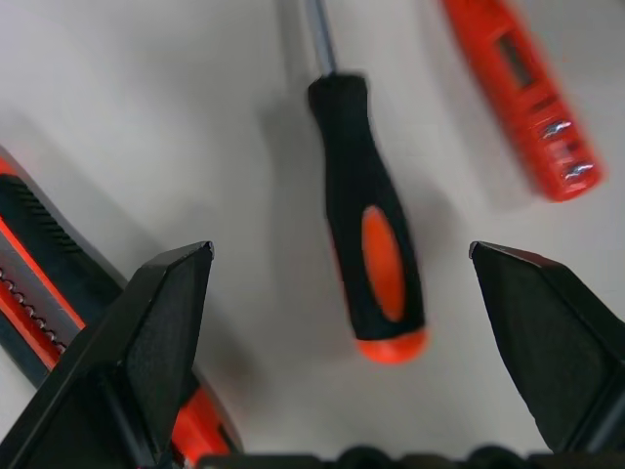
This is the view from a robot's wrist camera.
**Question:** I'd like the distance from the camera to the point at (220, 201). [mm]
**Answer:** 124 millimeters

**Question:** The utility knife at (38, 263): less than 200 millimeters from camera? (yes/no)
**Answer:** yes

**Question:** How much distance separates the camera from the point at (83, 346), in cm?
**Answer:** 6.1 centimeters

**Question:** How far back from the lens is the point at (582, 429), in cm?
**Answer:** 6.4 centimeters

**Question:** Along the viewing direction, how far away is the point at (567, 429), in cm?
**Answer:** 6.7 centimeters

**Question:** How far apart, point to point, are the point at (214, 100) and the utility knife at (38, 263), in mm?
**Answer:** 74 millimeters

